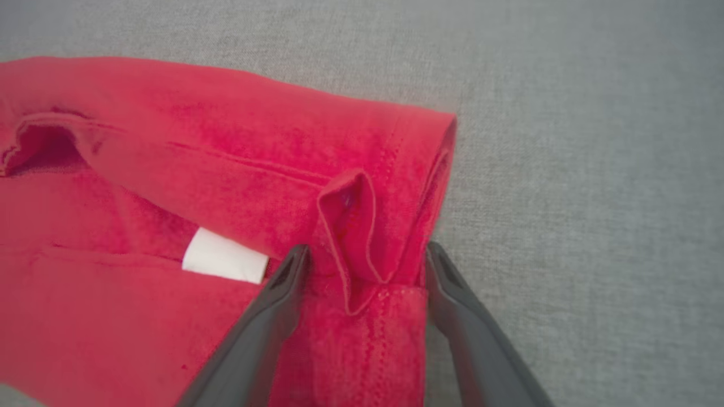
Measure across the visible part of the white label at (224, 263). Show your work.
True size ~ 1.3 cm
Endpoints: (219, 276), (234, 241)
Apparent size = sqrt((234 - 219)**2 + (276 - 241)**2) = 38 px
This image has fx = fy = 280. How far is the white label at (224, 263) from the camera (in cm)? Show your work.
Depth = focal length * true size / apparent size = 280 * 1.3 / 38 = 9.6 cm
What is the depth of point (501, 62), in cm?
10.8
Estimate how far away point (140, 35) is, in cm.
15.7
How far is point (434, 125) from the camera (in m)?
0.094
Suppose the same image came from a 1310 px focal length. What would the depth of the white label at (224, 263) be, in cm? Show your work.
Depth = focal length * true size / apparent size = 1310 * 1.3 / 38 = 44.8 cm
